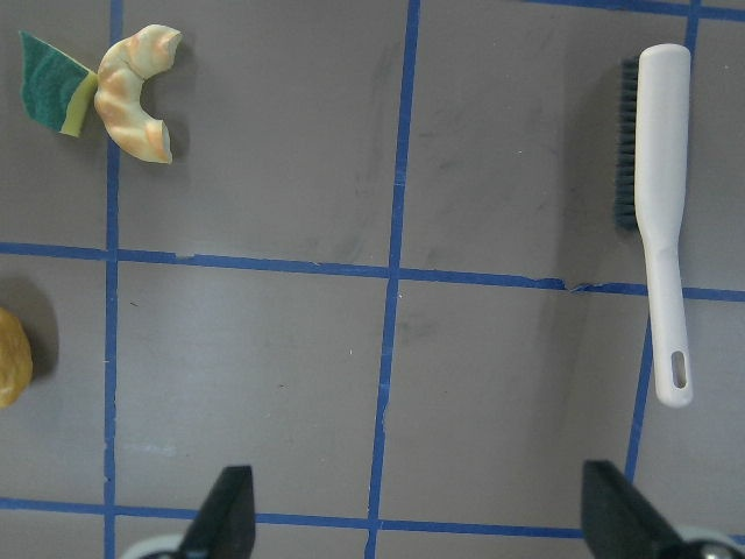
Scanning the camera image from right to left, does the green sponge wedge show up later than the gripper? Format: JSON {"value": "yes"}
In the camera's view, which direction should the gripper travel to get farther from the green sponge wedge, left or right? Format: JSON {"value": "right"}
